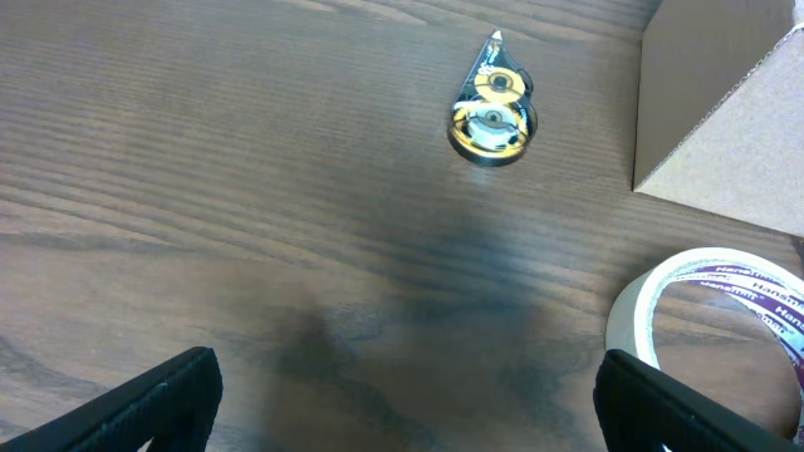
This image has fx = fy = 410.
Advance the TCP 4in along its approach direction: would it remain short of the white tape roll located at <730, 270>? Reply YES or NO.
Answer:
NO
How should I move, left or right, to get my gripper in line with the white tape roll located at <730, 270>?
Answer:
Going by the photo, right.
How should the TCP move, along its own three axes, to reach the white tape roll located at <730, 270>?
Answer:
You'd move 5.6in right, 0.9in down and 3.1in forward.
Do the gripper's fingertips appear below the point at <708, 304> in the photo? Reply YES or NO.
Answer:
YES.
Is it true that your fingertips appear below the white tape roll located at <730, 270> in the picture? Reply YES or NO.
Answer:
YES.
